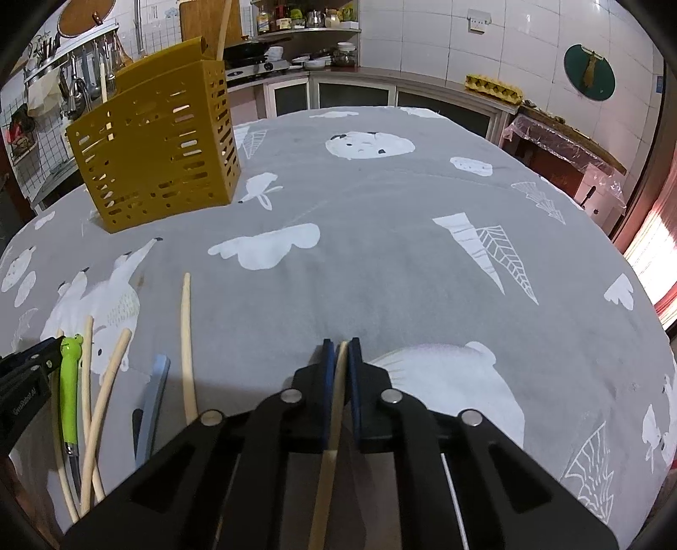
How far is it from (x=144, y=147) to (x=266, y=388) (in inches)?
8.05

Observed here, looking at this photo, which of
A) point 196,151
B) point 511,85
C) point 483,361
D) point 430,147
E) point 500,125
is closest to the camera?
point 483,361

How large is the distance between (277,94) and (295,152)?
3.932 feet

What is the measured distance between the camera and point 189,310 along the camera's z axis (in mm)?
135

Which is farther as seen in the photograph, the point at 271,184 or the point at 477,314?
the point at 271,184

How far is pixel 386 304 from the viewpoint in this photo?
0.142 meters

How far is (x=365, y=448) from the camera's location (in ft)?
0.208

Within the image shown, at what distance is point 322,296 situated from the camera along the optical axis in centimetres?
14.5

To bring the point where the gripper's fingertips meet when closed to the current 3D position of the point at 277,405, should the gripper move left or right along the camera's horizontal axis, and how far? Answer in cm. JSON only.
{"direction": "left", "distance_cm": 2.0}

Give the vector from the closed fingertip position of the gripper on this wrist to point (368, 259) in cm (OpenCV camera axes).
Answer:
(1.7, -4.8, 3.5)

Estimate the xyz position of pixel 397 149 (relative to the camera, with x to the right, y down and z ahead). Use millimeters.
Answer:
(69, -153, 280)

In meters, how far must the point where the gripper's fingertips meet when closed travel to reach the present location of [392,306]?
0.037

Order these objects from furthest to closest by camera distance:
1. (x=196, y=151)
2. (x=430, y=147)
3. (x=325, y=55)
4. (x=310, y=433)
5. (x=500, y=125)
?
(x=325, y=55) > (x=500, y=125) > (x=430, y=147) > (x=196, y=151) > (x=310, y=433)

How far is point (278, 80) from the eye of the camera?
104.4cm

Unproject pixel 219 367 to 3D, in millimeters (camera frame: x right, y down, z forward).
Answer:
(-60, 45, 116)

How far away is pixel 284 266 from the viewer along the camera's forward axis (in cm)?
16.0

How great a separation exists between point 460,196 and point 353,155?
0.407 feet

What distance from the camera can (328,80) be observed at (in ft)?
3.676

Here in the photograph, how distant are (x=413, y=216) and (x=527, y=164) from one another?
1.427m

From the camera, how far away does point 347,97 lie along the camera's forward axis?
115.3 centimetres

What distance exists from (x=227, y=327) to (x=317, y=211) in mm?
111

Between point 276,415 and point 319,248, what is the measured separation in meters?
0.119

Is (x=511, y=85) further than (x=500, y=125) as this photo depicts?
Yes

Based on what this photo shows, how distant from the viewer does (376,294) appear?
146mm

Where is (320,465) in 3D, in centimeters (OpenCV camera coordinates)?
(-0.8, 7.8, 8.8)

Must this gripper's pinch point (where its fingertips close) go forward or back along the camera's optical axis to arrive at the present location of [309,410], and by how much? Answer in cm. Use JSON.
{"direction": "back", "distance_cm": 5.7}

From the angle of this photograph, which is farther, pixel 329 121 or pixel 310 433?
pixel 329 121
